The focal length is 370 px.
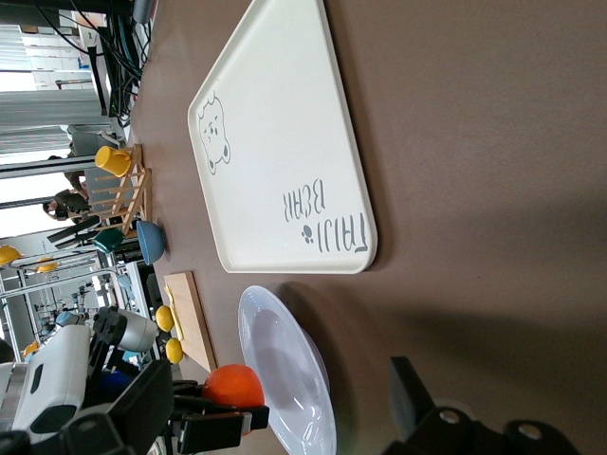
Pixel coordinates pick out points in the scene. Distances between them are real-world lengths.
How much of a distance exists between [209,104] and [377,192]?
0.349m

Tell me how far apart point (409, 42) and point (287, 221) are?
0.219 m

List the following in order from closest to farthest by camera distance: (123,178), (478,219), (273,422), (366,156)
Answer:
(478,219) → (366,156) → (273,422) → (123,178)

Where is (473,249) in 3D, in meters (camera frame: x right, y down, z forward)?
(0.099, 0.012, 0.215)

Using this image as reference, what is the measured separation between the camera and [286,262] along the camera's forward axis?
1.376 ft

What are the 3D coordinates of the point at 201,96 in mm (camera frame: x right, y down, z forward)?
(-150, -191, 526)

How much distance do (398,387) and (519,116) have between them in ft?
0.463

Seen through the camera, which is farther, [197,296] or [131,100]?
[131,100]

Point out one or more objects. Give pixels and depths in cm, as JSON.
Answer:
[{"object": "plate", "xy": [295, 380], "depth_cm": 44.5}]

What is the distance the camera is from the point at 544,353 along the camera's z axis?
191mm

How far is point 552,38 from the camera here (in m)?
0.161

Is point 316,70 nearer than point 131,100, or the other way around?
point 316,70

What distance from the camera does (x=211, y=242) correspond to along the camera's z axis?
66.4cm

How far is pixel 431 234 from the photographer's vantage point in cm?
24.0

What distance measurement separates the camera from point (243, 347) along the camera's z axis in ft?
1.692

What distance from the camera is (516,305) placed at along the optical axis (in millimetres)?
200

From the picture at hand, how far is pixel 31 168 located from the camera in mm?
1232

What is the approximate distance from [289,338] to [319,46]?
30.9 centimetres
